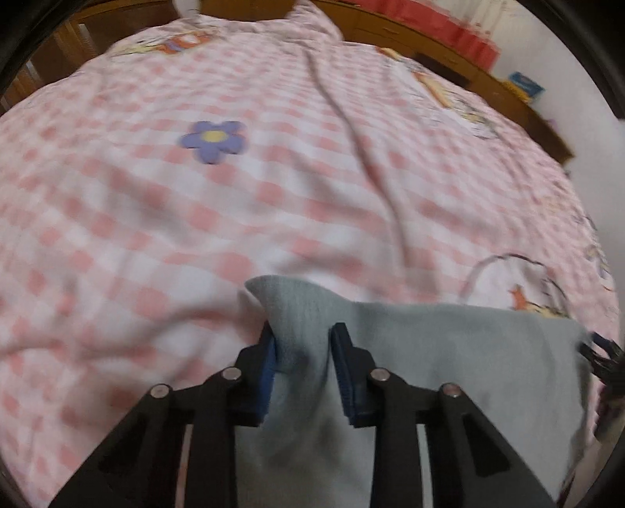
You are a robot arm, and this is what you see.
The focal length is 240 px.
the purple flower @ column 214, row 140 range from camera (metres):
0.15
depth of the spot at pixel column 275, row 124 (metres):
0.17
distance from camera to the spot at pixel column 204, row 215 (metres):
0.13
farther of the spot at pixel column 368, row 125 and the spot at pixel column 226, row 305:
spot at pixel column 368, row 125
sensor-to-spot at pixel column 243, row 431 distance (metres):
0.09
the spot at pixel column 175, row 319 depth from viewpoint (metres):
0.11
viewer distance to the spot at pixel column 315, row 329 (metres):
0.11
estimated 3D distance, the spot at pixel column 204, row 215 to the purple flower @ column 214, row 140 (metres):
0.06
